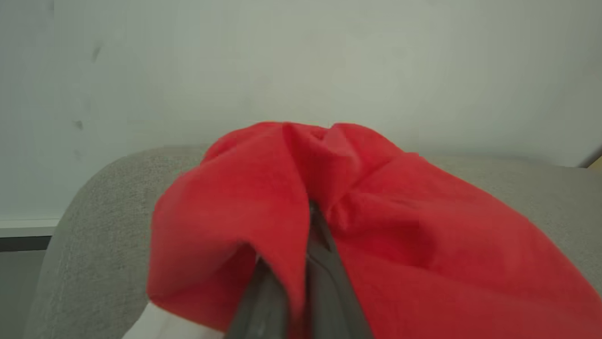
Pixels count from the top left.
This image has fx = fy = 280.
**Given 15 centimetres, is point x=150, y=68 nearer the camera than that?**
no

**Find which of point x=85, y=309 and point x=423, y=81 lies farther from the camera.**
point x=423, y=81

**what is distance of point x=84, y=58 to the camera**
28.3 centimetres

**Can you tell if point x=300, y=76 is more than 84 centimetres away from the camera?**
no

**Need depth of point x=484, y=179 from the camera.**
25.2 centimetres

